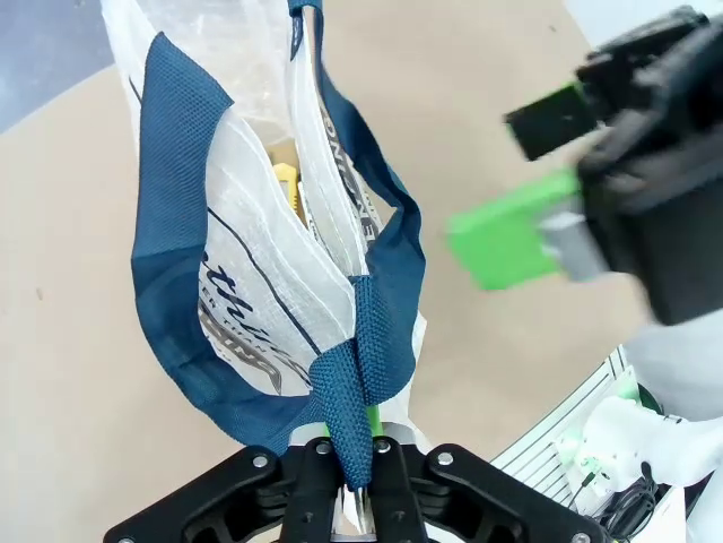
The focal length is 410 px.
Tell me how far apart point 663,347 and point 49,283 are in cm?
149.0

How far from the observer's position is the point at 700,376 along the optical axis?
89.1 centimetres

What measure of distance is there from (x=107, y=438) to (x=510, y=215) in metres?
0.423

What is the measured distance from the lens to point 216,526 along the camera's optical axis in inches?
3.05

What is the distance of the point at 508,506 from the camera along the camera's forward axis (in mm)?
76

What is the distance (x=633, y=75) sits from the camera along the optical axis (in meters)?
0.104

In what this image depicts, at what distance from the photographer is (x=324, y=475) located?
0.090 meters

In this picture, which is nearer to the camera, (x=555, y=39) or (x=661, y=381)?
(x=555, y=39)

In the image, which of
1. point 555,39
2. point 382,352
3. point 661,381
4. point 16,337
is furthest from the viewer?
point 661,381

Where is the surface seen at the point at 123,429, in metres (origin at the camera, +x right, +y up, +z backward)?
(-0.236, -0.151, -0.341)

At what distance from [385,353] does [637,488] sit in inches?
35.89

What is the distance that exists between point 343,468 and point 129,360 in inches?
13.03

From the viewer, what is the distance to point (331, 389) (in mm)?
106

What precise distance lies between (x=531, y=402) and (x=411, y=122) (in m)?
0.359

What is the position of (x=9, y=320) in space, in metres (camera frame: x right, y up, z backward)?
(-0.366, -0.045, -0.312)

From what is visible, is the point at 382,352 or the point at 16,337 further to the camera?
the point at 16,337

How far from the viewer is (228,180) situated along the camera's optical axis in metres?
0.112

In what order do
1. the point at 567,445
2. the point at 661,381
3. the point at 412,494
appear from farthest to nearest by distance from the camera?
1. the point at 661,381
2. the point at 567,445
3. the point at 412,494

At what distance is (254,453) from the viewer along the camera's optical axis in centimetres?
9.8

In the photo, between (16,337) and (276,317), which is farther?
(16,337)

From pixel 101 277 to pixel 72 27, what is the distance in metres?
1.284

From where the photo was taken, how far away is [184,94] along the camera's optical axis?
0.099m

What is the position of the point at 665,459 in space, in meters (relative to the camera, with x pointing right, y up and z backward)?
(0.485, -0.289, -0.472)
